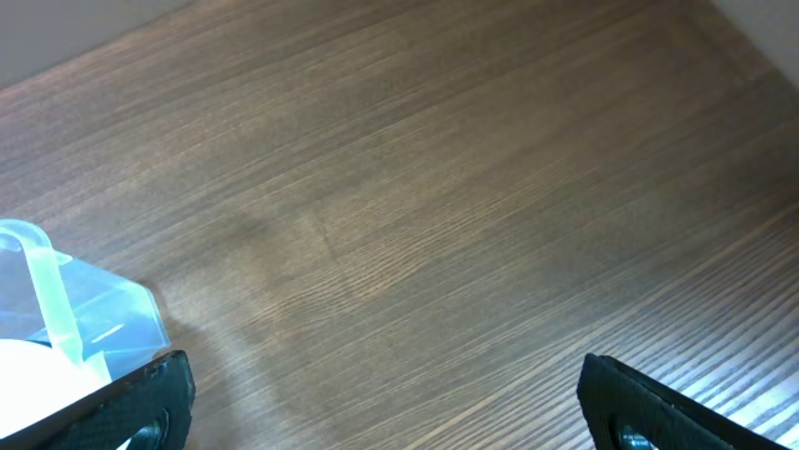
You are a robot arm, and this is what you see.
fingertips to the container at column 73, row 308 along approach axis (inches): 6
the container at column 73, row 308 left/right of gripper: left
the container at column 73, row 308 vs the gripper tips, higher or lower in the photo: higher
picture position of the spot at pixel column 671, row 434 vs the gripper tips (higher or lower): lower
